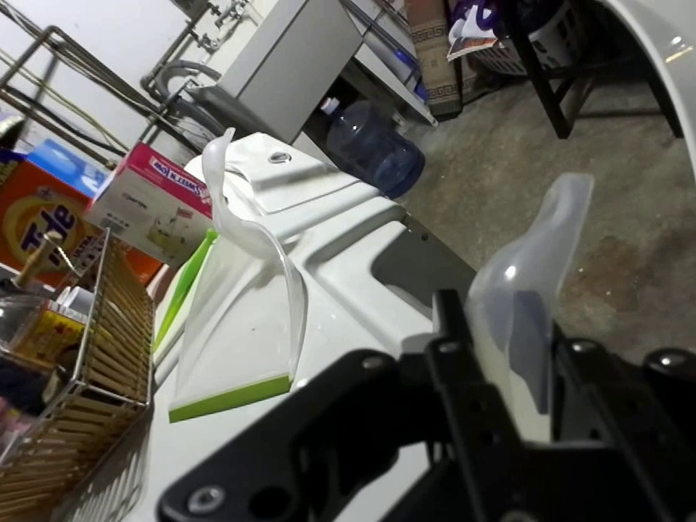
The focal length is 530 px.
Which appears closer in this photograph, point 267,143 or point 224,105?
point 267,143

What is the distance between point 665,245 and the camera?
1.317m

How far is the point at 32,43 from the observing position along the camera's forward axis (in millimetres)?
2259

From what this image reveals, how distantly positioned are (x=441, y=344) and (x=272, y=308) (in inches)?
16.40

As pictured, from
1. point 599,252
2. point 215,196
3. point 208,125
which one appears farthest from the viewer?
point 208,125

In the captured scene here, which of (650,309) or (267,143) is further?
(650,309)

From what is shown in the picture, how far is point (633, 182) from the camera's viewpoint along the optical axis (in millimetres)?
1505

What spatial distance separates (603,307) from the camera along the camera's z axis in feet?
4.463

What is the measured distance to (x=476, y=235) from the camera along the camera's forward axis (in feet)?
6.279

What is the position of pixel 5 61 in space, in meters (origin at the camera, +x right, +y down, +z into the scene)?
(-1.342, -0.787, 2.224)

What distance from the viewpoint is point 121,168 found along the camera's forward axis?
75.0 cm

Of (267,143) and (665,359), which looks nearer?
(665,359)

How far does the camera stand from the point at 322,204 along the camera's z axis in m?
0.704

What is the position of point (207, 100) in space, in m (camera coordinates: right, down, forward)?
(-0.575, -0.663, 2.258)

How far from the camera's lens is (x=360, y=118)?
2356mm

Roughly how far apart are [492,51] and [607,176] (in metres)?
0.860

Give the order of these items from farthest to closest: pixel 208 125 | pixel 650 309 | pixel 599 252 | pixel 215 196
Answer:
pixel 208 125
pixel 599 252
pixel 650 309
pixel 215 196

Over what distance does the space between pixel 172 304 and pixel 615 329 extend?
1.086 metres

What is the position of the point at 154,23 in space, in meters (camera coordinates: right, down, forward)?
(-0.860, -1.065, 2.475)

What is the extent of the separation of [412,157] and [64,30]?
1.554 meters

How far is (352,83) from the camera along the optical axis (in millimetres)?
2616

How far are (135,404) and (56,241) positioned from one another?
0.366 metres

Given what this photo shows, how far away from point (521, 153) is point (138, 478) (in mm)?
1783
